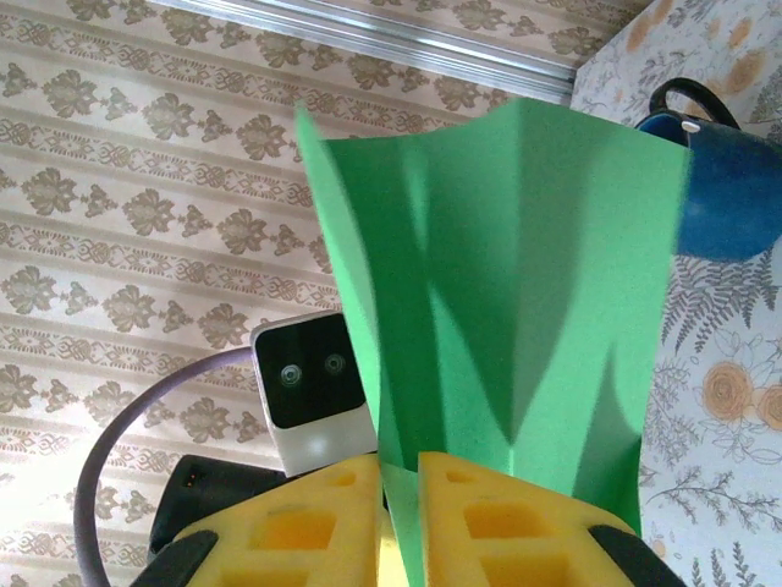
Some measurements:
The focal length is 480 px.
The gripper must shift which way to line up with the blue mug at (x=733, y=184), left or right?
It's right for the blue mug at (x=733, y=184).
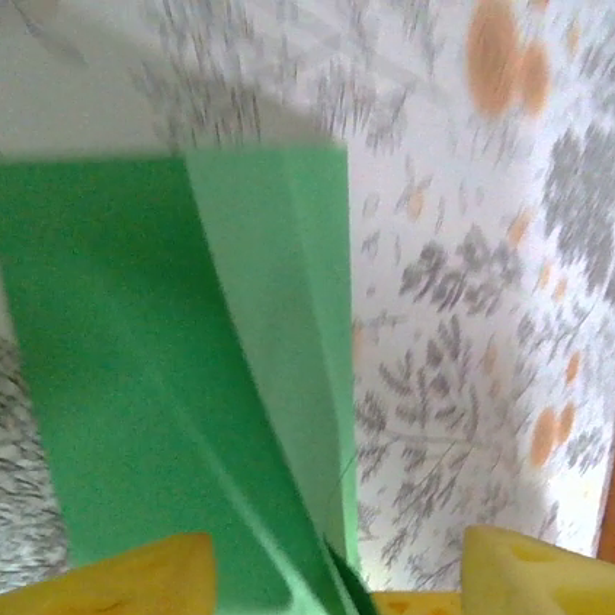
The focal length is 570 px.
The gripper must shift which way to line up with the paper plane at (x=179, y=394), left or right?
It's left for the paper plane at (x=179, y=394).
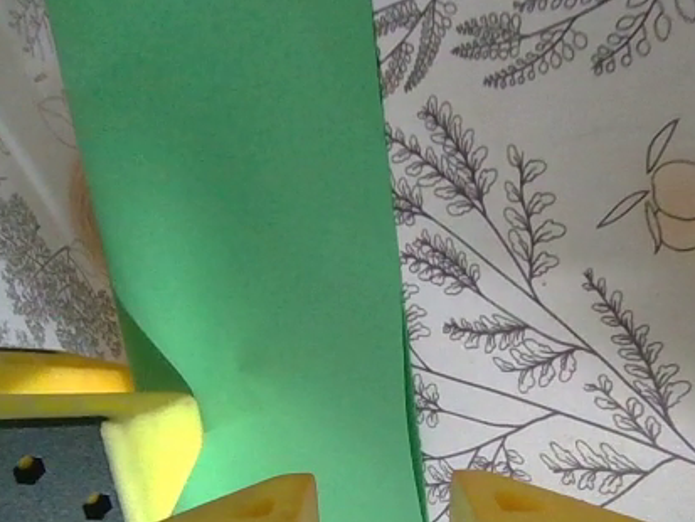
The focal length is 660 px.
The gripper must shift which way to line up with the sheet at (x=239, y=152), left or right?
It's left for the sheet at (x=239, y=152).
